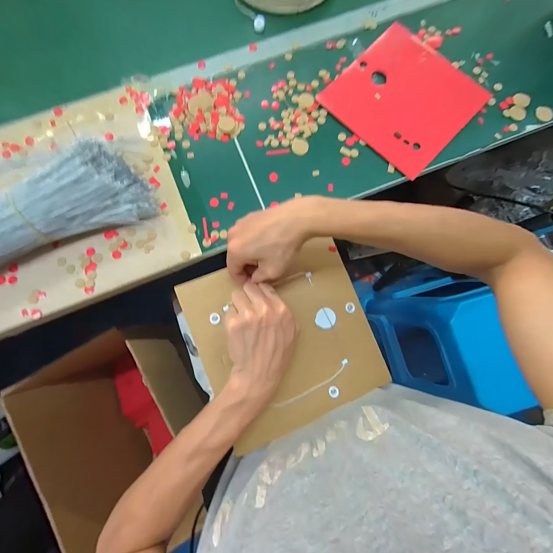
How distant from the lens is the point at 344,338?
345 mm

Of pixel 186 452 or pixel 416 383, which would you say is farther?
pixel 416 383

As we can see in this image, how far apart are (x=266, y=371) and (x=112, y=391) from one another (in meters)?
0.952

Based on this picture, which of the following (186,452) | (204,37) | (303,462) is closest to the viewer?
(303,462)

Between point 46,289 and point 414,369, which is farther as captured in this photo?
point 414,369

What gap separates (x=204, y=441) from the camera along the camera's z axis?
0.269 m

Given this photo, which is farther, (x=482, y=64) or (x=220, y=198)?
(x=482, y=64)

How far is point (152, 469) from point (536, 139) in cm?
127.9

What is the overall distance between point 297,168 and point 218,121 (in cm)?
15.8

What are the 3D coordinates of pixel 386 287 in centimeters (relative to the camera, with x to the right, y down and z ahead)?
(47.7, 4.9, 112.6)

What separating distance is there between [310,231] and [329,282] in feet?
0.379

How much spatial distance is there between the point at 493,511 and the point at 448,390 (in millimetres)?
712

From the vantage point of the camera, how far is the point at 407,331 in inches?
46.22

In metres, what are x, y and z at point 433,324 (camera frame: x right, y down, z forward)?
(0.435, 0.134, 0.718)

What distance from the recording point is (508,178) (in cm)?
84.7

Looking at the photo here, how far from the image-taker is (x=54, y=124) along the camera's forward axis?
440 mm

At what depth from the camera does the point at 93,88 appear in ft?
2.016

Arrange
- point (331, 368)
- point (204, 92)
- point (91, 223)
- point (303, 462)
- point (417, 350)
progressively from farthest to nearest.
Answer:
point (417, 350), point (204, 92), point (91, 223), point (331, 368), point (303, 462)

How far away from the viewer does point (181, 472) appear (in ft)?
0.880

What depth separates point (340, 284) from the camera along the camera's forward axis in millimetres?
352

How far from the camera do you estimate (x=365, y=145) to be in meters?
0.442

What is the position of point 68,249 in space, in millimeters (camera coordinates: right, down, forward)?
(-328, -42, 408)

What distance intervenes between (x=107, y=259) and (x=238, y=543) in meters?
0.392
